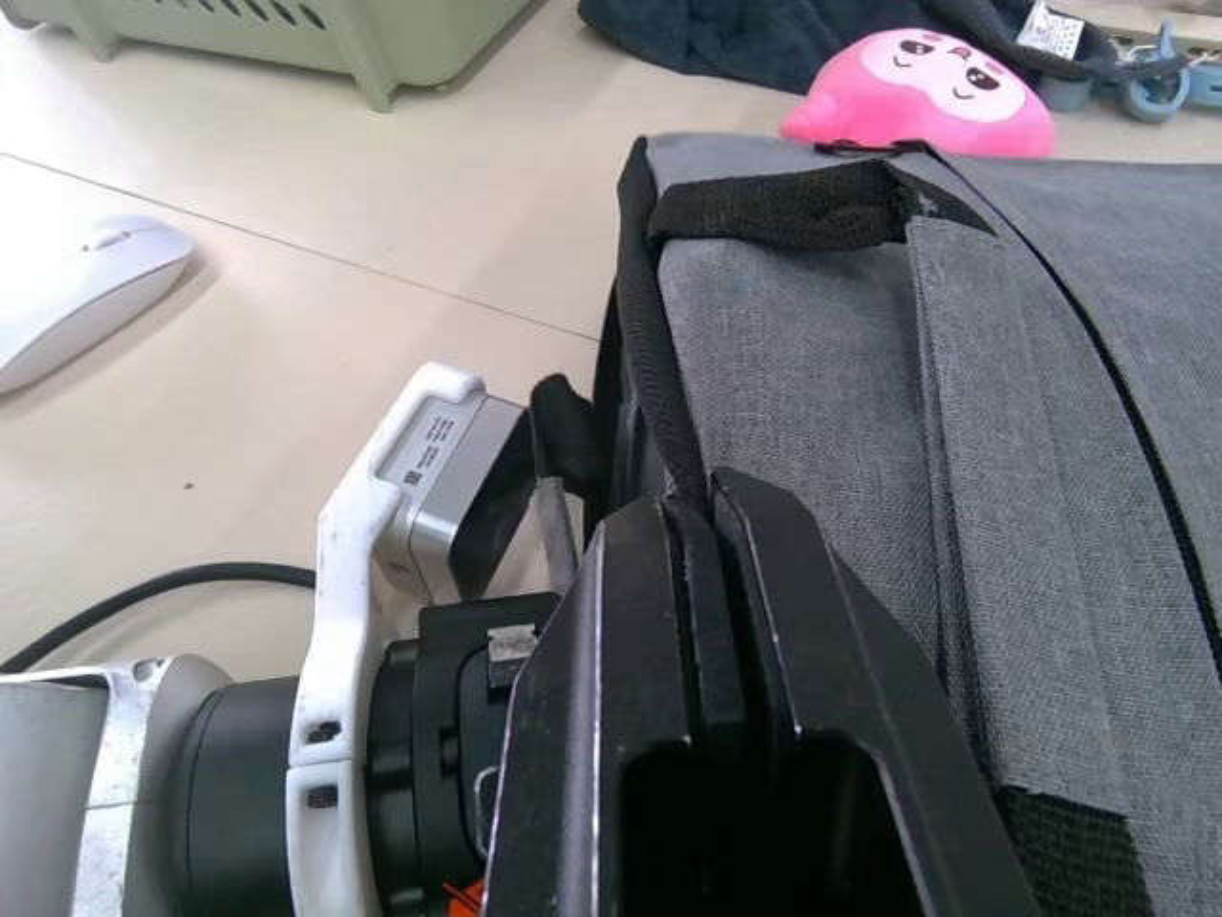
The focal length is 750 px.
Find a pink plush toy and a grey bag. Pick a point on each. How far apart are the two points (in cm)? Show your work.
Pink plush toy: pixel (934, 86), depth ≈ 29.0 cm
Grey bag: pixel (1072, 419), depth ≈ 11.6 cm
Gap in the image plane ≈ 14.9 cm
Depth gap = 29.0 - 11.6 = 17.4 cm
Straight-line distance = √(gap in the image plane² + depth gap²) = √(14.9² + 17.4²) = 22.9 cm
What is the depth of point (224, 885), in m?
0.109
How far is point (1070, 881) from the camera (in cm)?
7.0
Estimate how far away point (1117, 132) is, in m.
0.351
